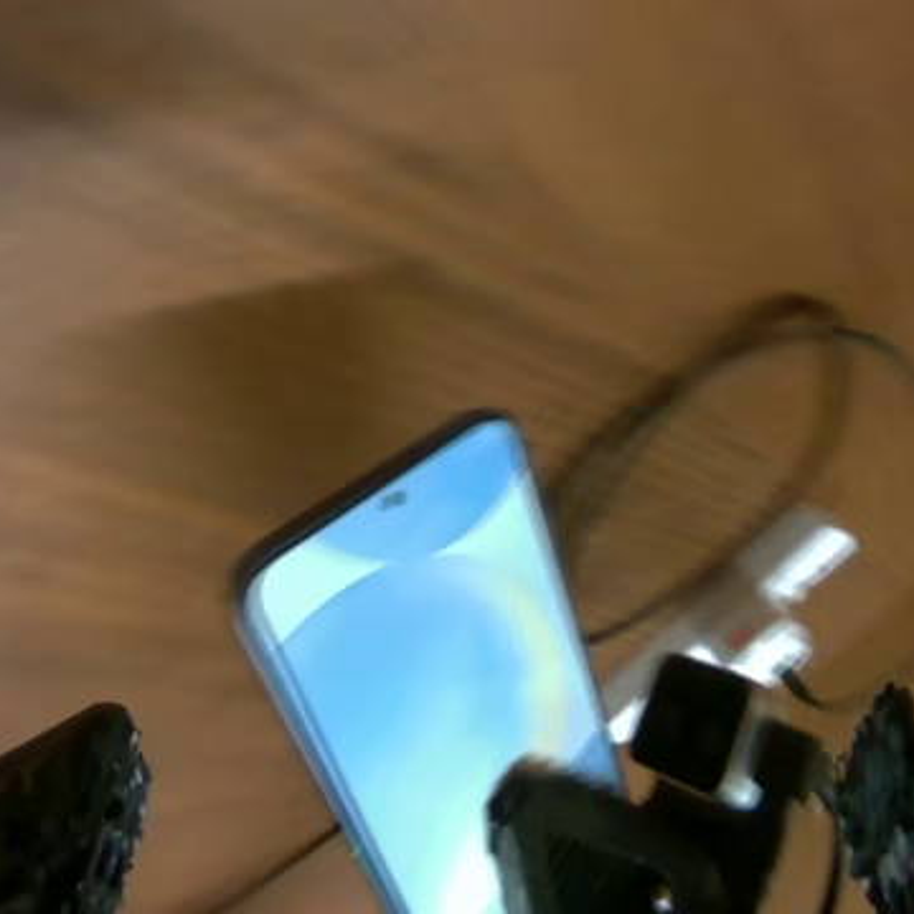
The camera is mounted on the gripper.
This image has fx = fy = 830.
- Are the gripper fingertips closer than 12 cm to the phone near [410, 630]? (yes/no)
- Yes
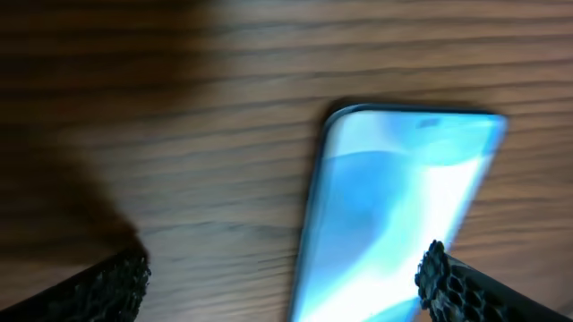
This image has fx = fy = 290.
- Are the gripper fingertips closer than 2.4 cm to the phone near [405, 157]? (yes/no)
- No
